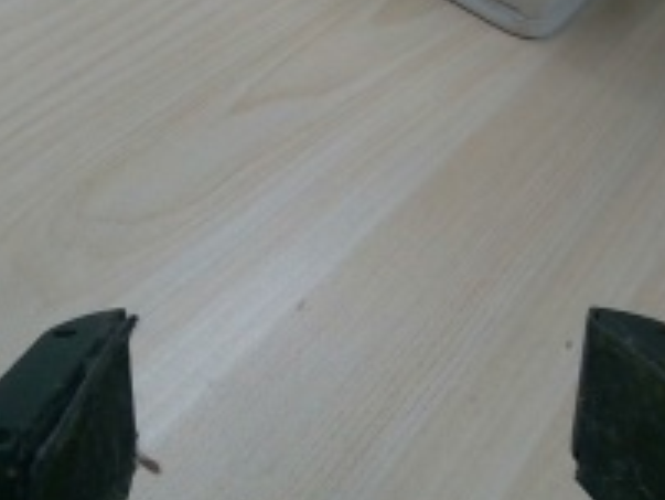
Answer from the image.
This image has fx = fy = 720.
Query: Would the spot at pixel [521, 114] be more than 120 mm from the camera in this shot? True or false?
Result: True.
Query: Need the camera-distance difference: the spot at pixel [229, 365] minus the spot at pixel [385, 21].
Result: Approximately -107 mm.
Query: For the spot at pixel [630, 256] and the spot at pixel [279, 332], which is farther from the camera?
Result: The spot at pixel [630, 256].
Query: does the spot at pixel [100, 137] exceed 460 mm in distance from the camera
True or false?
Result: False.
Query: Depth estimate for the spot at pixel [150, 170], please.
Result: Approximately 240 mm.
